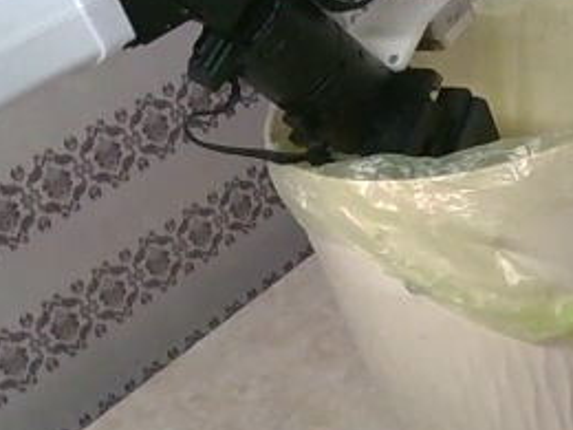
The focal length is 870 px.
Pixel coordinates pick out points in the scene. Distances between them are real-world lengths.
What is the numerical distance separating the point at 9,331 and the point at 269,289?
0.889 feet

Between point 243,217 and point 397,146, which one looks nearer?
point 397,146

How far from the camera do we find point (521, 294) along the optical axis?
43.7 centimetres

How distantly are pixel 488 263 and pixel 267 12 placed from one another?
0.540ft

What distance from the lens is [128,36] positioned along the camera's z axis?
39.9cm

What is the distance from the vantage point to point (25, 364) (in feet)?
2.854

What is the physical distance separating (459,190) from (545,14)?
25.3 cm

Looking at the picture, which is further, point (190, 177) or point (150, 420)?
point (190, 177)

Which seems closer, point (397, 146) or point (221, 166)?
point (397, 146)

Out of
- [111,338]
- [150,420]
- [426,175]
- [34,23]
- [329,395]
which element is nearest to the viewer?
[34,23]

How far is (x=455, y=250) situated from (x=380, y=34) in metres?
0.155

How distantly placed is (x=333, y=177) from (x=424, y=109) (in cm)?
6.8

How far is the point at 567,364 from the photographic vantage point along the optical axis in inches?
18.55

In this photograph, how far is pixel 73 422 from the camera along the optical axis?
0.914 m

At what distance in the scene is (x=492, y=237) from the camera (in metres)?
0.422

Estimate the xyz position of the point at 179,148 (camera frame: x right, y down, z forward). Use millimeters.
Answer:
(-112, -70, 938)

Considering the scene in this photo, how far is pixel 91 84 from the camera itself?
2.825ft

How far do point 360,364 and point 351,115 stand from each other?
0.376m

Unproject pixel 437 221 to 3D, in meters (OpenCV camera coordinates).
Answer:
(0.075, 0.003, 0.426)

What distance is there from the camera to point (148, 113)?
0.907 meters

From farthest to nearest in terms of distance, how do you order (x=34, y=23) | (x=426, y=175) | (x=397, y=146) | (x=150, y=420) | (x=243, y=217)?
(x=243, y=217), (x=150, y=420), (x=397, y=146), (x=426, y=175), (x=34, y=23)

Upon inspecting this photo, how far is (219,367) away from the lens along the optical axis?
0.862m

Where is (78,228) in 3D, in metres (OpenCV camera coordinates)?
(-0.206, 0.014, 0.880)
